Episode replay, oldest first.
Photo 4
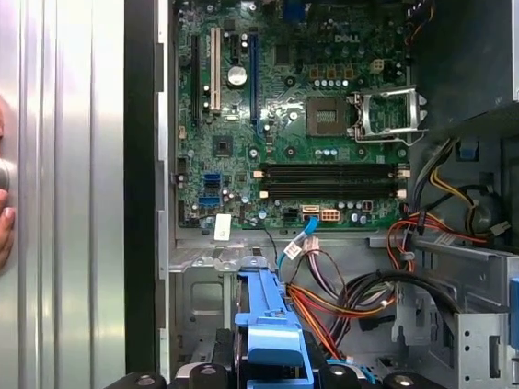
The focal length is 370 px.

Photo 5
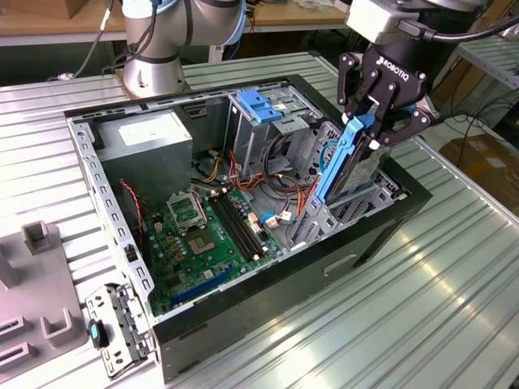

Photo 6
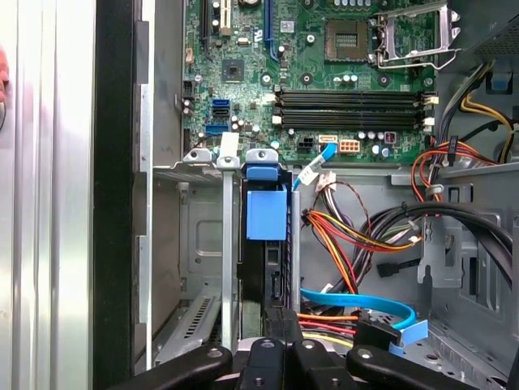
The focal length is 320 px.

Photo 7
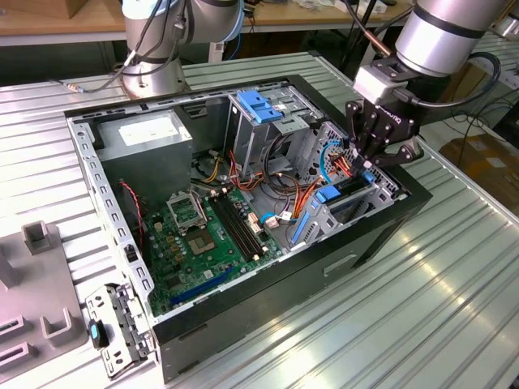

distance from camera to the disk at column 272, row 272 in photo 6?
Close to 6.9 inches.
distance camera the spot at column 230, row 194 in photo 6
Its depth is about 6.8 inches.
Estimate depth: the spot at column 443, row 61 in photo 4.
The depth is 13.2 inches.
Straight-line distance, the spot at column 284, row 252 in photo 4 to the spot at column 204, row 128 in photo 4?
Roughly 6.1 inches in a straight line.
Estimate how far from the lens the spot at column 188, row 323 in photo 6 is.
Maybe 9.5 inches.
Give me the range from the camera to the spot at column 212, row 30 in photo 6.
The camera is 12.1 inches from the spot at column 212, row 30 in photo 6.
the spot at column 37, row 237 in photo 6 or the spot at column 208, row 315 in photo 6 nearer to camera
the spot at column 208, row 315 in photo 6
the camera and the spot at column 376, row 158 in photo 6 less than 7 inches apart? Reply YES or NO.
NO
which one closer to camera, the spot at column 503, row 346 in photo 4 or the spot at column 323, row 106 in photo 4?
The spot at column 503, row 346 in photo 4, I think.
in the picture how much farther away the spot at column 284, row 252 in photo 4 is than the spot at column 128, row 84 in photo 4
My estimate is 4.3 inches.
